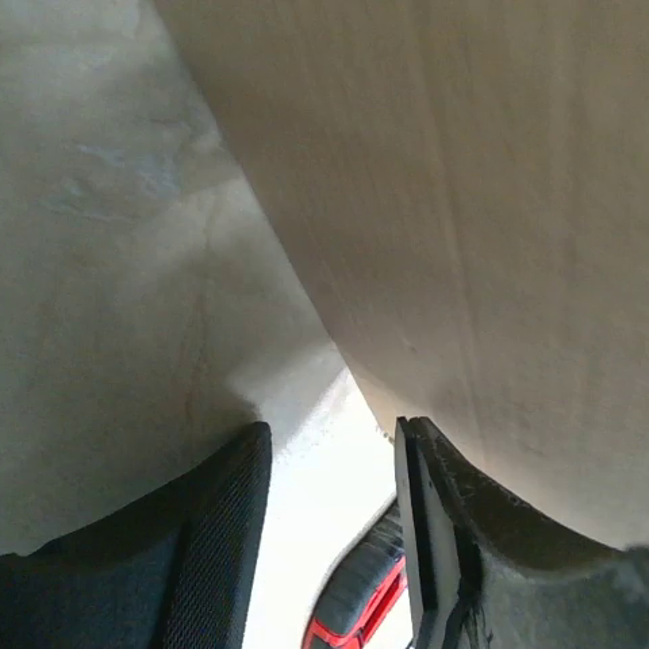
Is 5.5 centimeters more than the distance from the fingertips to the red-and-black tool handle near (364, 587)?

no

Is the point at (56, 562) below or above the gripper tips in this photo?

below

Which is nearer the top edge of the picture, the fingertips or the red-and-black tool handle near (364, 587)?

the fingertips

